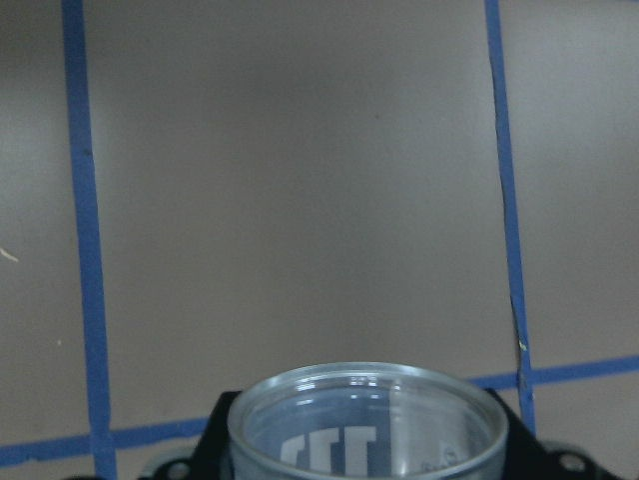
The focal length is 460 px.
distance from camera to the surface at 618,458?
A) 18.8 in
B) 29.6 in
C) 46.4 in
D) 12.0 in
D)

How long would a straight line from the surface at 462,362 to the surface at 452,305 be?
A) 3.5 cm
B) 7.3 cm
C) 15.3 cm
A)

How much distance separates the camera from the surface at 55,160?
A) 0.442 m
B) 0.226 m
B)

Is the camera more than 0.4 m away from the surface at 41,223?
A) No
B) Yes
A)

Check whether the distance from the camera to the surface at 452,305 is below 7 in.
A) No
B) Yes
A)

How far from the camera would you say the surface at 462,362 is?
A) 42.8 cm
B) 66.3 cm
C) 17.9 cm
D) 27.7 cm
D)

